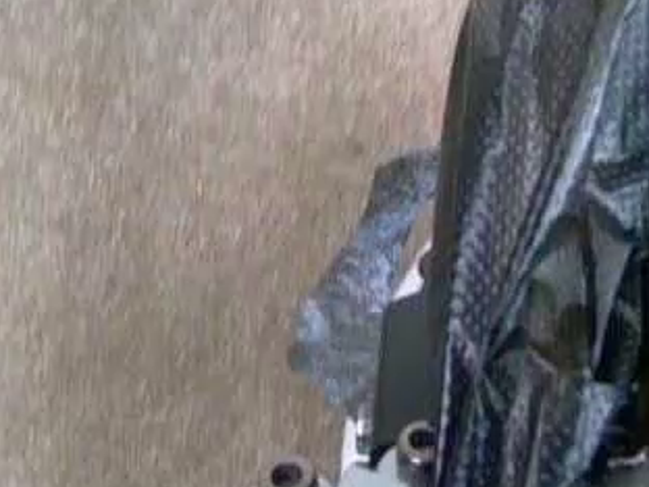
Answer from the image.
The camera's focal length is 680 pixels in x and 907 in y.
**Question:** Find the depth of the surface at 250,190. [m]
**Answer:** The camera is 0.356 m from the surface at 250,190.

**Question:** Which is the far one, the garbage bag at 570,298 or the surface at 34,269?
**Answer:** The surface at 34,269.

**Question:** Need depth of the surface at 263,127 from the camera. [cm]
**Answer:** Close to 36.4 cm.

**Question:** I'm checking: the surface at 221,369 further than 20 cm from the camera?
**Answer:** yep

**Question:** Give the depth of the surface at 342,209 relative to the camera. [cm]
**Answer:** It's about 37.0 cm away.

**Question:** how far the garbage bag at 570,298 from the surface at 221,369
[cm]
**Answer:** 26.3 cm or so.

